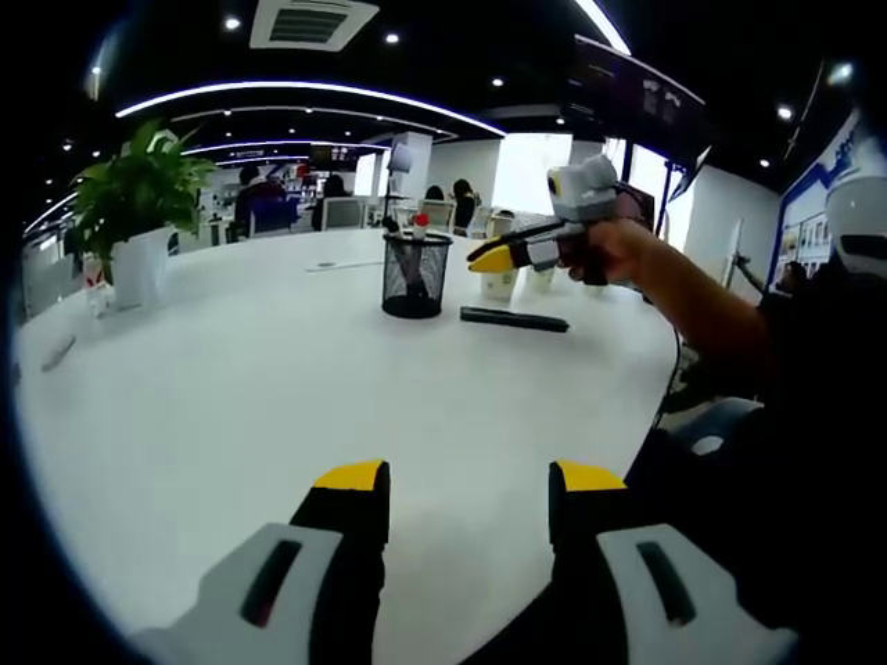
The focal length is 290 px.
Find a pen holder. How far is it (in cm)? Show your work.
Location: (413, 262)
Edges: (415, 318), (417, 240)
Span in pixels = sqrt((417 - 415)**2 + (318 - 240)**2) = 78 px
Physical span ~ 9.6 cm
Distance from the camera = focal length * physical span / span in pixels = 290 * 9.6 / 78 = 35.7 cm
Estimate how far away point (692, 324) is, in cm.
27.1
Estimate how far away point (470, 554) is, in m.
0.116
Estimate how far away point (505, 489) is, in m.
0.158
